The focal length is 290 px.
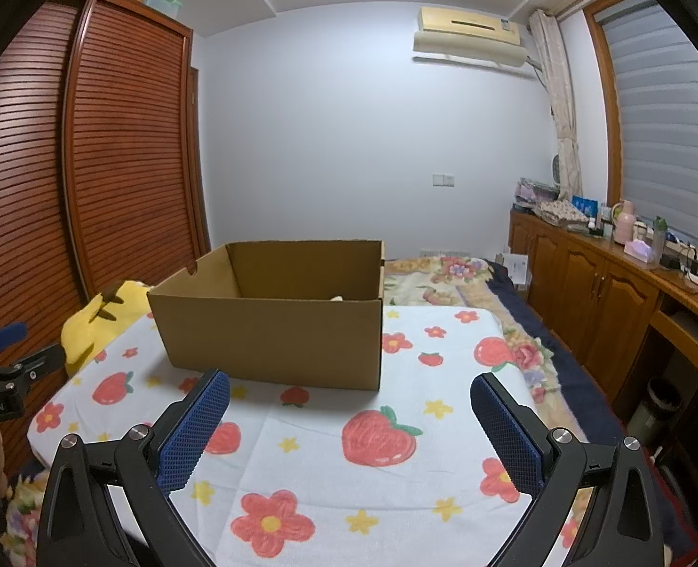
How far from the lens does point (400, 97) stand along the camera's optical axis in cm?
180.1

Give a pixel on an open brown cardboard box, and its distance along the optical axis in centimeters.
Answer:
[274,338], 31.1 centimeters

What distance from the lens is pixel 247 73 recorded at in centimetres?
177.6

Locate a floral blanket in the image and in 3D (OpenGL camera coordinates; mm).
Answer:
(457, 282), at (510, 4, -1293)

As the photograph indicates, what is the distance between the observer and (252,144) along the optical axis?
201.8cm

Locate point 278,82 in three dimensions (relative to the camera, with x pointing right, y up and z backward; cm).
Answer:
(-55.0, 155.4, -180.6)

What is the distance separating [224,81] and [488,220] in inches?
97.11

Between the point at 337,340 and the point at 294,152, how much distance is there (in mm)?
2065

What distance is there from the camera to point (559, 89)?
1274 millimetres

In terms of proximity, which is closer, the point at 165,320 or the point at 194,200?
the point at 165,320

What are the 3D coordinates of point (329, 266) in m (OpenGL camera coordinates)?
(-0.036, 0.031, -0.518)

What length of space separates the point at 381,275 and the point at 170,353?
31.7 centimetres

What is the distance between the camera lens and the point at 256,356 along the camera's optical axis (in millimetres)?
327

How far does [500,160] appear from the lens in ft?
6.224

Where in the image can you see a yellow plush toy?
(94, 319)

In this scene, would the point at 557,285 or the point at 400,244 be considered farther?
the point at 400,244

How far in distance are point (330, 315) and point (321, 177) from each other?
200.0 centimetres

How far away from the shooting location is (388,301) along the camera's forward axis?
1.148m

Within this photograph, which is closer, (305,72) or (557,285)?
(557,285)

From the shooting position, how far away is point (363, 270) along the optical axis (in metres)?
0.513
